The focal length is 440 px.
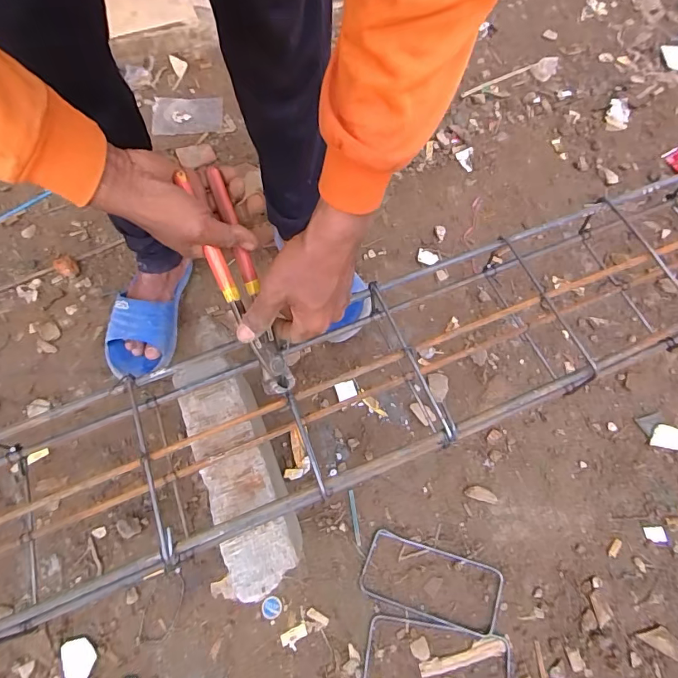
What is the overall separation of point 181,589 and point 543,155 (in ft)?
3.43

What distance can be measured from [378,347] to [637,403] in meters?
0.44

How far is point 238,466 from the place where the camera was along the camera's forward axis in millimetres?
511

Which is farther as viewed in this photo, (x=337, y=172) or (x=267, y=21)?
(x=267, y=21)

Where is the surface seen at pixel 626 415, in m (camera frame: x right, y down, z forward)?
(0.479, 0.127, 0.732)

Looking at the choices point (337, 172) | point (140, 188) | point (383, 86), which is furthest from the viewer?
point (140, 188)

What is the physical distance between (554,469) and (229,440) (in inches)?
20.30

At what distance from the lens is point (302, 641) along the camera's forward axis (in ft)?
2.00

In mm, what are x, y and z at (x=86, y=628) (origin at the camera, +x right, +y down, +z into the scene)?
(-350, 401, 609)

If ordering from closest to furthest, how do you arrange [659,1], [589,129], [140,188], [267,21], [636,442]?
[140,188], [267,21], [636,442], [589,129], [659,1]

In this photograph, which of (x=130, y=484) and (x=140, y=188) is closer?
(x=140, y=188)

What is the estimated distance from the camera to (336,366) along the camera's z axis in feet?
2.54

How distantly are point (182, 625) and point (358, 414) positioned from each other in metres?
0.39

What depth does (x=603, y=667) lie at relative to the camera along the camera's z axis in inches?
23.71

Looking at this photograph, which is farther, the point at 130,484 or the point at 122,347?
the point at 122,347

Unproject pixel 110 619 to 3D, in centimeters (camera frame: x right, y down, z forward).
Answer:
(-31.9, 39.2, 61.4)

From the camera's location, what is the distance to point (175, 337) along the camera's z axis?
779 mm

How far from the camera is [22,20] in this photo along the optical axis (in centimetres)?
38.3

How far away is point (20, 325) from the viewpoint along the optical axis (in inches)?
30.82

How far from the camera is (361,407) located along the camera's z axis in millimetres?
750

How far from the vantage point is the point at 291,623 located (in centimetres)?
61.9

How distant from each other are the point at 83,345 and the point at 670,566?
1.00m

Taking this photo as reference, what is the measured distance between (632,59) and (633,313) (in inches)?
26.02
